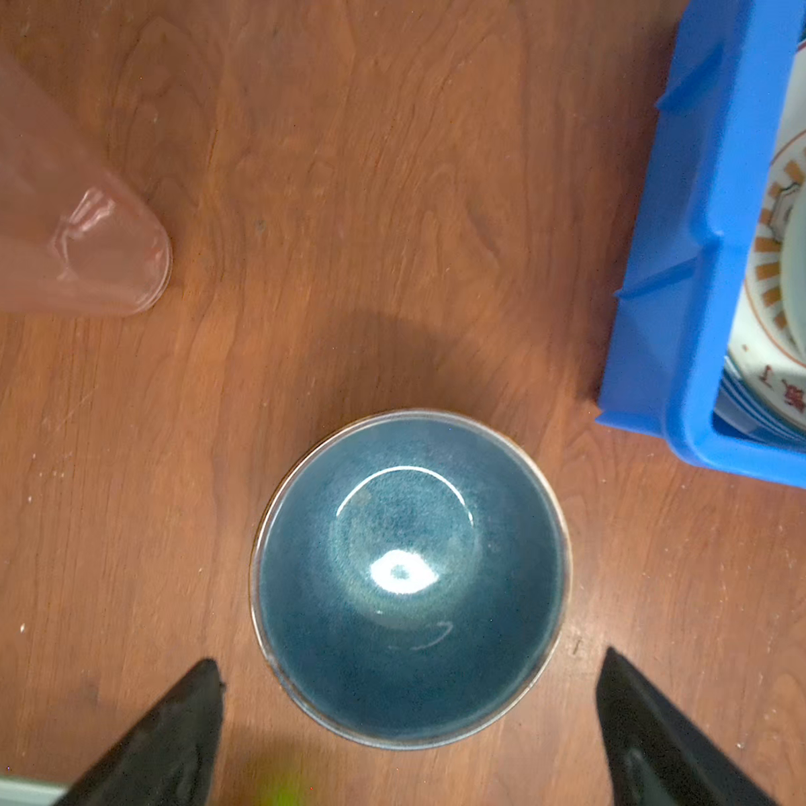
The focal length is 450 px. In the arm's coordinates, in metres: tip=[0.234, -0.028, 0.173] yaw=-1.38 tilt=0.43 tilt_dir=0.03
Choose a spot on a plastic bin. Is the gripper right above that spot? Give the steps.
Plastic bin: pixel (739, 37)
Going straight down, the gripper lands at: (385, 503)
Offset right in the picture ≈ 0.126 m
Offset up in the picture ≈ 0.176 m
Picture right, in the arm's axes = (cos(yaw), sin(yaw)) = (cos(-1.38), sin(-1.38)) = (0.190, -0.982)
Picture up, in the arm's axes = (-sin(yaw), cos(yaw)) = (0.982, 0.190)
Move = offset right * picture right + offset up * picture up = 0.126 * (0.190, -0.982) + 0.176 * (0.982, 0.190) = (0.197, -0.090) m
New position = tip + move = (0.234, -0.028) + (0.197, -0.090) = (0.431, -0.118) m
Length of the move = sqrt(0.197^2 + (-0.090)^2) = 0.217 m
Lined up (within 0.02 m)? 0.217 >= 0.02, so no
